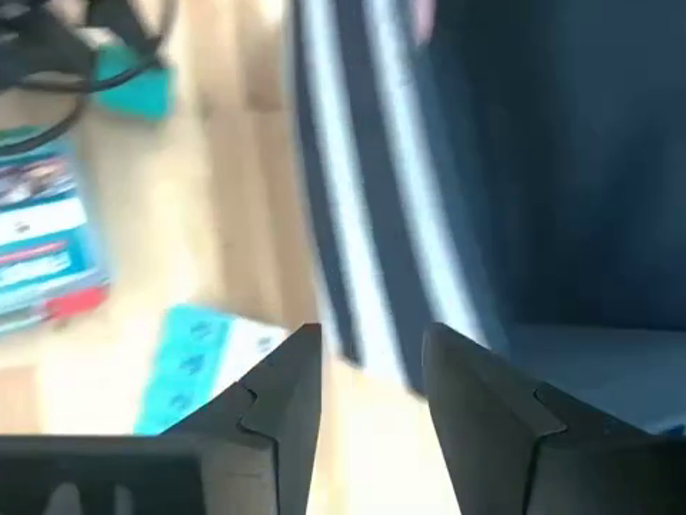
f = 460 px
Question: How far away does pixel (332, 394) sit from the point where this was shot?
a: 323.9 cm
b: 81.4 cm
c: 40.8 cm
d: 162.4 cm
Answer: c

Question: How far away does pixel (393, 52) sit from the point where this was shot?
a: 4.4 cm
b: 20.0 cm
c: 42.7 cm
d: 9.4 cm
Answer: b

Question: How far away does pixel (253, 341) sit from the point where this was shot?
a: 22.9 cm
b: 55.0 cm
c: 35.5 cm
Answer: c

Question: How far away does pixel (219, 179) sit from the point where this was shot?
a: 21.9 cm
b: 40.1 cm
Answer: b

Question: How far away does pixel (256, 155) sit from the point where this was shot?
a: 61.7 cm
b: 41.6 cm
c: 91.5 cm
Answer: b

